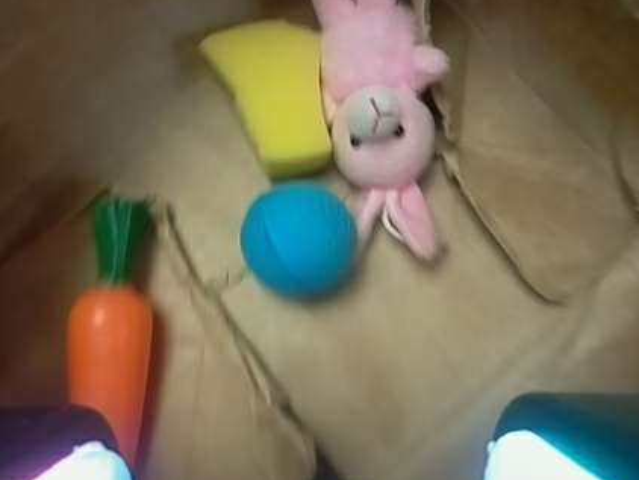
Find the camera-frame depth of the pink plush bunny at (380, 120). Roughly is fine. 17 cm
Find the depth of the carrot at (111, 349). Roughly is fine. 17 cm
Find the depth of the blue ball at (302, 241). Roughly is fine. 16 cm
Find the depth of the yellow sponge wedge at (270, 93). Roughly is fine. 18 cm
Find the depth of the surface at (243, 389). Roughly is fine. 19 cm
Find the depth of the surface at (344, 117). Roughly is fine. 18 cm
